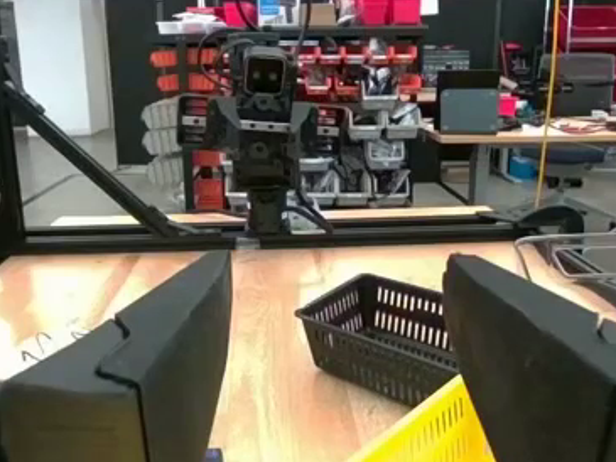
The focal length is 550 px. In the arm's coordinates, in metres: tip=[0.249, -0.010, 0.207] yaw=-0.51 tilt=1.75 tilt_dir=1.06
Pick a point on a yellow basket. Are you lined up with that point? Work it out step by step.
Yellow basket: pixel (436, 445)
Spot straight below the gripper: below the picture
Offset right in the picture: about 0.077 m
Offset up in the picture: about 0.188 m
Picture right, in the arm's axes = (cos(yaw), sin(yaw)) = (cos(-0.51), sin(-0.51)) = (0.873, -0.488)
Picture up, in the arm's axes = (-sin(yaw), cos(yaw)) = (0.488, 0.873)
Move = offset right * picture right + offset up * picture up = 0.077 * (0.873, -0.488) + 0.188 * (0.488, 0.873) = (0.159, 0.127) m
Goal = tip + move = (0.249, -0.010) + (0.159, 0.127) = (0.408, 0.117) m
Distance to move = sqrt(0.159^2 + 0.127^2) = 0.203 m
Lined up (within 0.02 m)? 0.203 >= 0.02, so no
